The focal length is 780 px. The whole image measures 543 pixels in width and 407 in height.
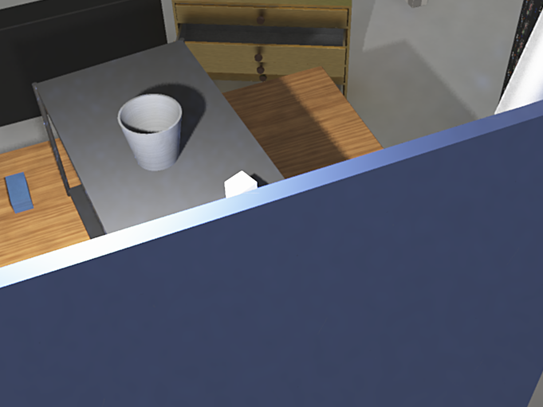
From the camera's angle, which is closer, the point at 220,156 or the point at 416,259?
the point at 416,259

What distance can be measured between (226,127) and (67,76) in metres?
0.296

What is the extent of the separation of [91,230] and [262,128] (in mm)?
409

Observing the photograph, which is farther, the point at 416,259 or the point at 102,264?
the point at 416,259

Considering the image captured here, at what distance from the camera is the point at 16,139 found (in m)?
2.802

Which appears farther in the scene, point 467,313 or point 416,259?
point 467,313

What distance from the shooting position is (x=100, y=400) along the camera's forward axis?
2.621 ft

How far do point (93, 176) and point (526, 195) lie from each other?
0.599m

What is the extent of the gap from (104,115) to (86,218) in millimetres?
256

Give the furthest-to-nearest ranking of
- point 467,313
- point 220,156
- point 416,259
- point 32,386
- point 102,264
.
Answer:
point 220,156
point 467,313
point 416,259
point 32,386
point 102,264

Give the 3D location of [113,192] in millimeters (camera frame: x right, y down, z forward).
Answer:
(-221, -16, 1098)

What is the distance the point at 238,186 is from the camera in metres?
1.057

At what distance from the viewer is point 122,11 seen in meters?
2.718

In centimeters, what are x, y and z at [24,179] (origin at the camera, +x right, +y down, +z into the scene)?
(-45.6, -4.4, 144.9)

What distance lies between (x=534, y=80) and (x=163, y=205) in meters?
0.513

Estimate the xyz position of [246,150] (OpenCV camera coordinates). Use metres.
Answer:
(-0.036, -0.079, 1.151)

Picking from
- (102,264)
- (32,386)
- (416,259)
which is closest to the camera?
(102,264)

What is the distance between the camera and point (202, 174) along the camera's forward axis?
3.667ft

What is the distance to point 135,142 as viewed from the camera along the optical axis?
3.541ft

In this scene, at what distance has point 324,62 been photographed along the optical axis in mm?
2638

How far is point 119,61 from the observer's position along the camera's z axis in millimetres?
1306

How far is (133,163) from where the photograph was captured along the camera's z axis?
3.731ft

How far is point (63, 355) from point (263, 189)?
0.243 m
